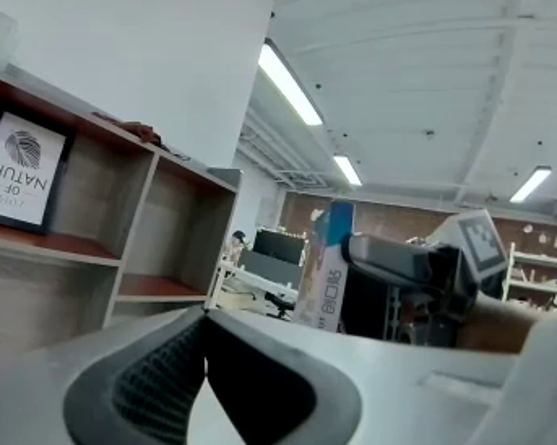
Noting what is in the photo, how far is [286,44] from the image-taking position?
2.02 meters

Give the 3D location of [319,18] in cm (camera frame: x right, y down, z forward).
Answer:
(44.7, -162.3, 167.5)

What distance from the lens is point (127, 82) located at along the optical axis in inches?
16.00

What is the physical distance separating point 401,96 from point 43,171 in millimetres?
3089

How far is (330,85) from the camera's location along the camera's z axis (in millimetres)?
2542

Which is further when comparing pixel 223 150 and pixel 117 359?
pixel 223 150

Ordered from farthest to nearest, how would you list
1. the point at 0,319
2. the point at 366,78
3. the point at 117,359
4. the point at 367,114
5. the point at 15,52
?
1. the point at 367,114
2. the point at 366,78
3. the point at 0,319
4. the point at 15,52
5. the point at 117,359

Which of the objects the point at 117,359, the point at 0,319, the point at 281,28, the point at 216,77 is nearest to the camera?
the point at 117,359

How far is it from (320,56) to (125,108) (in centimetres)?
229.4

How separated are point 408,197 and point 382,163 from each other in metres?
1.02

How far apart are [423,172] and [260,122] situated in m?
3.00

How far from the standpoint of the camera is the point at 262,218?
17.634 ft

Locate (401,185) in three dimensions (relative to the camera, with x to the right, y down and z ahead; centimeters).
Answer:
(244.4, -65.3, 487.4)

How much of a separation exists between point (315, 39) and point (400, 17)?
0.75 metres

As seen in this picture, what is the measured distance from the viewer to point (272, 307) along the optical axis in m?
4.01

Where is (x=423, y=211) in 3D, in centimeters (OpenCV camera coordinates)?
(281.5, -14.2, 479.0)

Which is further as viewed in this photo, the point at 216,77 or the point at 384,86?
the point at 384,86

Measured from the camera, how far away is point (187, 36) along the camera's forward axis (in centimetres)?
51.4

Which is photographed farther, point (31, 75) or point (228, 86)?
point (228, 86)

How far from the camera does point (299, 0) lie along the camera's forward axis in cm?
151.2

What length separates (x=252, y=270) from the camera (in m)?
2.95

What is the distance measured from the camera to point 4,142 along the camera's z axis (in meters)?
0.21

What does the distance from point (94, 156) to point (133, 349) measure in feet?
1.56
